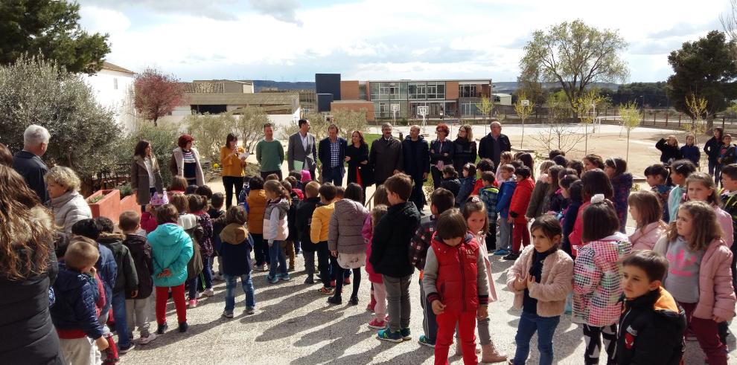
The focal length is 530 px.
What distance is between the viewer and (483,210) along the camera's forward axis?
440 cm

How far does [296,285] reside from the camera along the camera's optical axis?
6551 millimetres

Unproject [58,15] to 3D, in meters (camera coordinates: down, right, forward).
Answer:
(-5.65, -10.51, 17.92)

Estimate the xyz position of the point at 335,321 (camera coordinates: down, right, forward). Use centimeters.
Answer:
(141, -34, 536)

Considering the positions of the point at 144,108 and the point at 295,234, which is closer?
the point at 295,234

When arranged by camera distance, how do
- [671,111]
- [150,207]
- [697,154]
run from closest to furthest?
1. [150,207]
2. [697,154]
3. [671,111]

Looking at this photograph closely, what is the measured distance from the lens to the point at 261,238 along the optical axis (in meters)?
6.86

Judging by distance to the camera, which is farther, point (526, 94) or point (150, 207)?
point (526, 94)

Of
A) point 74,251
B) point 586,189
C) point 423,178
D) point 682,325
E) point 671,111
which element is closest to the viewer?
point 682,325

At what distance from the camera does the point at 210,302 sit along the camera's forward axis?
19.7 ft

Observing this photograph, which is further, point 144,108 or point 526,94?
point 526,94

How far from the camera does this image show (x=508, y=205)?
724 centimetres

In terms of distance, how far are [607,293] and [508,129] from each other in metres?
49.6

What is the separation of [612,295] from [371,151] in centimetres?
654

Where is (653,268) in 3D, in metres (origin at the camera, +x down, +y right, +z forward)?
(0.51, 1.67, 3.10)

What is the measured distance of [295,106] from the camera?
50344 millimetres

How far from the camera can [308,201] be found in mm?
6148

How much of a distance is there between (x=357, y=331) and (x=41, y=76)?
10.8 metres

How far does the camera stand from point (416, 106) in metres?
77.2

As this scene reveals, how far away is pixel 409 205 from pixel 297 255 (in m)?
3.59

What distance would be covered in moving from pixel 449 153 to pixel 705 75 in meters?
40.8

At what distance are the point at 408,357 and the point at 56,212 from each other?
337cm

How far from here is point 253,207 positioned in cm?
661
